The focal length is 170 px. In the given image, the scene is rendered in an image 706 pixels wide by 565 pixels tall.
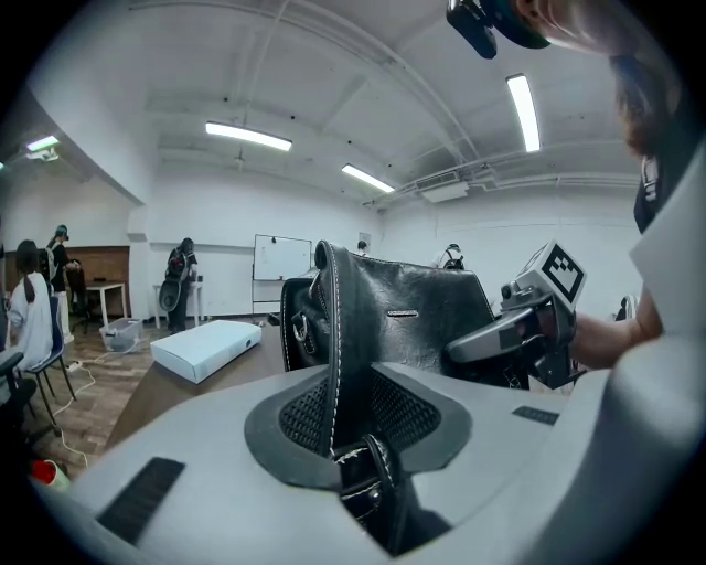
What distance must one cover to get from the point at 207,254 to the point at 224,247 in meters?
0.342

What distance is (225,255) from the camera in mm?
2715

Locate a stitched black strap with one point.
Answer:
(343, 354)

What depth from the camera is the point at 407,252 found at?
14.051 ft

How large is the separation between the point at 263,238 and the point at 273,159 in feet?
5.253

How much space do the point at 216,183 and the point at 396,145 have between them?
11.366 ft

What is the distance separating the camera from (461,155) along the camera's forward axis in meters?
2.156

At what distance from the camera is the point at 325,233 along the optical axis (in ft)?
12.897

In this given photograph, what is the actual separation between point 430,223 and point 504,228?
1672mm

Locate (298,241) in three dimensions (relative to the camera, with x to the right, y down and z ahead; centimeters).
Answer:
(-117.8, -85.8, 340.1)

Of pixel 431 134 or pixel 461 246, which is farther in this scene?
pixel 461 246

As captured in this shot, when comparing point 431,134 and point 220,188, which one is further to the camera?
point 220,188

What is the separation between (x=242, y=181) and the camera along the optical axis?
2.705 meters

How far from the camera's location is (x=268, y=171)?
2.918 metres

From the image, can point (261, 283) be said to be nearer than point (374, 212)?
Yes

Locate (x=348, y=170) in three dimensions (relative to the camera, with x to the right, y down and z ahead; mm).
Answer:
(-94, -1866, 2497)

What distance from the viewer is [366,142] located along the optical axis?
8.013 feet

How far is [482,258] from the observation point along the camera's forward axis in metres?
2.895
